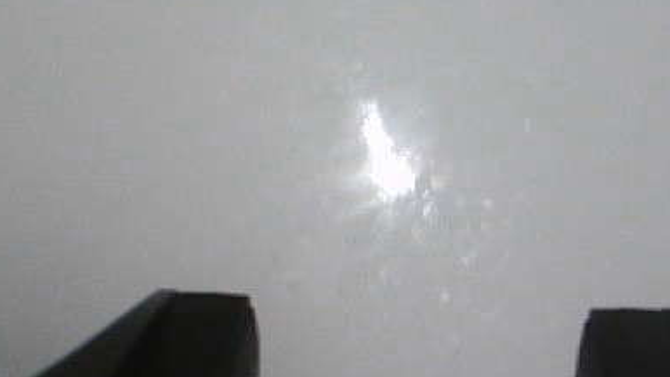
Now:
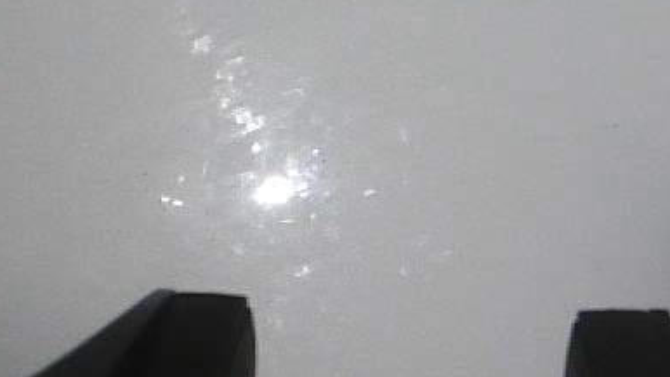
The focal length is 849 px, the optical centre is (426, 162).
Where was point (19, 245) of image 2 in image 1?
hidden
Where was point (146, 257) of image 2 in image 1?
[287, 352]
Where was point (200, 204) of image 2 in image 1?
[332, 290]
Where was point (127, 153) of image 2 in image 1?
[258, 244]
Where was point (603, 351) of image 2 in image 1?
on the gripper
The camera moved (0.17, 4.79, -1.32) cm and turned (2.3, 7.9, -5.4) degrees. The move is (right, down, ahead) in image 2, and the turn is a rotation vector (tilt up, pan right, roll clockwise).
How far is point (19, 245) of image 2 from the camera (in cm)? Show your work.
In image 1: hidden, so can't triangulate
Estimated depth ≈ 36.8 cm
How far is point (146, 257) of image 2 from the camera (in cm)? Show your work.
In image 1: (287, 352)
Lens distortion: small
With the camera's turn undone = (287, 352) rotated by (-2.3, -7.9, 5.4) degrees = (141, 375)
Parallax in y = 375 − 257 = 118 px
Pixels from centre = 375 − 162 = 213 px
Depth = (focal length × move down − pixels from centre × move ahead) / parallax = (849 × 4.79 − 213 × (-1.32)) / 118 = (4066.71 − (-281.16)) / 118 = 4347.87 / 118 = 36.8 cm
